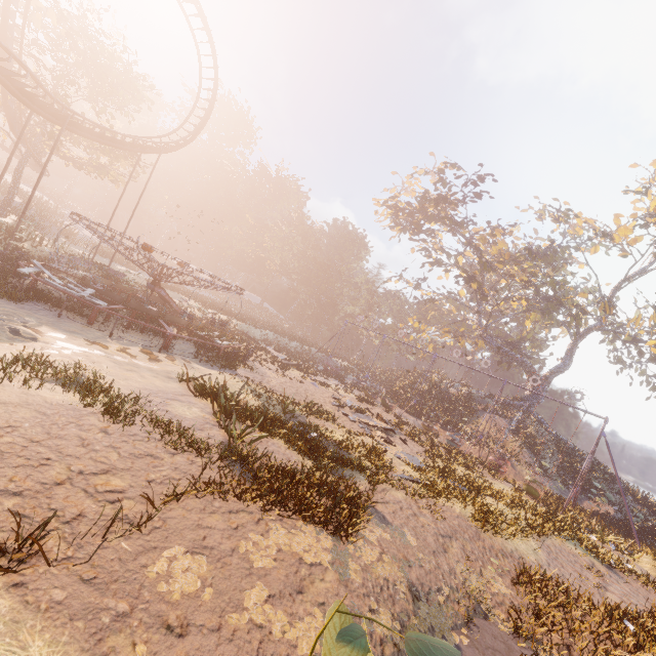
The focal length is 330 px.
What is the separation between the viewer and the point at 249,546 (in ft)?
17.9

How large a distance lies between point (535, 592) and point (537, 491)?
13537 millimetres

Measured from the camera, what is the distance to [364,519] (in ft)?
25.6

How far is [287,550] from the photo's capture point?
229 inches

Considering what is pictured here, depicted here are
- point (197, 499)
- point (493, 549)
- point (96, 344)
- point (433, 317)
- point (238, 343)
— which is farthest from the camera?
point (433, 317)

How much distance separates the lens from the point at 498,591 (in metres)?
8.24

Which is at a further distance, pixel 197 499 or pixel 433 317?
pixel 433 317

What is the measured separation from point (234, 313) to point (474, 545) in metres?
37.3

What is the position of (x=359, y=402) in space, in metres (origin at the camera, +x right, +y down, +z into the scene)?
(2.47, 5.88, 25.94)

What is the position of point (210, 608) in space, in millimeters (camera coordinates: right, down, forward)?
(-1505, 3596, 4207)

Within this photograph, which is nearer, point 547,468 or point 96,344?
point 96,344

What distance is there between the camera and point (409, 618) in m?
5.89

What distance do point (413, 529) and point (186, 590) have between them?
6.28m

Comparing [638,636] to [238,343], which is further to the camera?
[238,343]

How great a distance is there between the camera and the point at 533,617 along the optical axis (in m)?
7.42

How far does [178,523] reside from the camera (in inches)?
210

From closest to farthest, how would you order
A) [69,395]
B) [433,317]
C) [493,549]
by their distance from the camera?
[69,395], [493,549], [433,317]

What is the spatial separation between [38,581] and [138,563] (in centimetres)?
106

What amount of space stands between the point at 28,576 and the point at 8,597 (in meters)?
0.26

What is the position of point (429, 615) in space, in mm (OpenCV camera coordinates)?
(1935, 5455, 6223)

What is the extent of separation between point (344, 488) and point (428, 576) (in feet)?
9.24

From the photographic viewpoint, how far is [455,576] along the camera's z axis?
7668 mm

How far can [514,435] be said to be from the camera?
30031 millimetres
